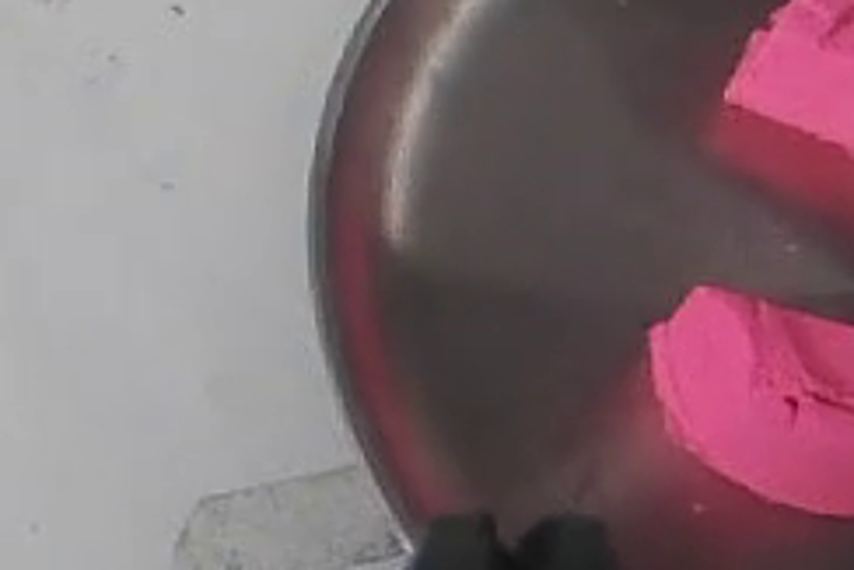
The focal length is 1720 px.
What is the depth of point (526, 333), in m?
0.365
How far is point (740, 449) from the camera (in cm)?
34.4
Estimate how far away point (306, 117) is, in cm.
38.5
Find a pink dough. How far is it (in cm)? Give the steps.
Position in the image: (827, 417)
Opposite edges: (784, 501), (833, 322)
Apparent size = sqrt((833 - 784)^2 + (501 - 322)^2) = 186 px
True size ≈ 3.7 cm
Depth = focal length * true size / apparent size = 1720 * 3.7 / 186 = 34.2 cm
